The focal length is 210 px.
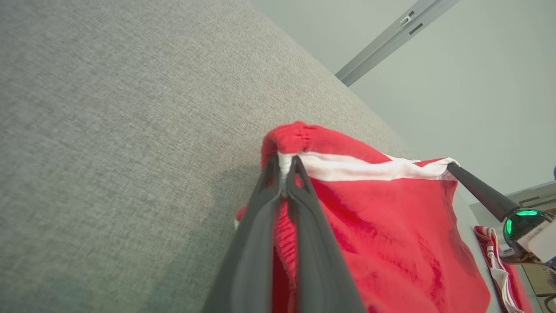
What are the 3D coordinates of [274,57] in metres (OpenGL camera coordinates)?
(-0.004, 0.099, -0.225)

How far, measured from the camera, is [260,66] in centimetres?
19.9

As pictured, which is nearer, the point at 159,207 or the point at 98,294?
the point at 98,294

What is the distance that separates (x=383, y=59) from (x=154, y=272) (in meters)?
0.709

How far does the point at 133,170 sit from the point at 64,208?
28mm

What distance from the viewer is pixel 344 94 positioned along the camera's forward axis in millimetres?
310

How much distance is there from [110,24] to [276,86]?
127 mm

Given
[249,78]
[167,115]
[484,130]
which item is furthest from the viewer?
[484,130]

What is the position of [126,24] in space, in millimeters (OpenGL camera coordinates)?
(-98, 81, -131)

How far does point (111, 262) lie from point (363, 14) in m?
0.656

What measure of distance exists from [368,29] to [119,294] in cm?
67.6

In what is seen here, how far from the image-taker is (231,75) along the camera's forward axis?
16.7 cm

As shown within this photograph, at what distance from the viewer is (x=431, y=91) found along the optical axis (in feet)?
2.163

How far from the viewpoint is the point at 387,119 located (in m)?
0.758

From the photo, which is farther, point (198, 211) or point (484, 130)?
point (484, 130)

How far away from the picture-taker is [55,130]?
0.285 feet

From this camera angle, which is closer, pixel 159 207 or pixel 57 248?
pixel 57 248

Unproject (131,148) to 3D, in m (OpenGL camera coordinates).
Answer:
(-0.072, 0.001, -0.102)

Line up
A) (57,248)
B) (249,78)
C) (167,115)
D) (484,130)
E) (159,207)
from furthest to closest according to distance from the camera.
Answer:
(484,130)
(249,78)
(167,115)
(159,207)
(57,248)

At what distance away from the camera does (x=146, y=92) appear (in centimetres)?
11.9

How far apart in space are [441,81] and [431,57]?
9.5 cm

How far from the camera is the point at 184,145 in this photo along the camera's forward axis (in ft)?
0.389

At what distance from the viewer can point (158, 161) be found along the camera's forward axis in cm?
10.7
